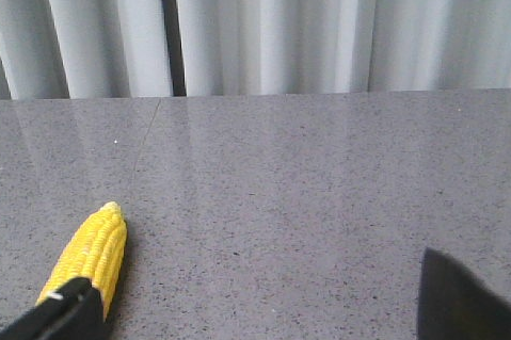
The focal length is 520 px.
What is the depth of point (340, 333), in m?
0.393
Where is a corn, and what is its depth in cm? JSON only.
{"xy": [92, 256], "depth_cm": 40.4}
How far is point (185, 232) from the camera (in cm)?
50.1
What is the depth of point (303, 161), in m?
0.612
